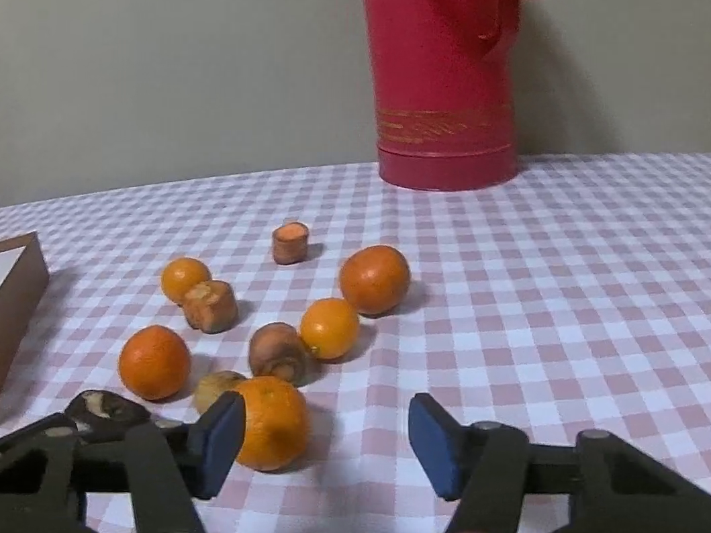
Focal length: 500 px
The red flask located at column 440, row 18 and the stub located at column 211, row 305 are 13 inches apart.
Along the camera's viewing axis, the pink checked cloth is 11 inches out.
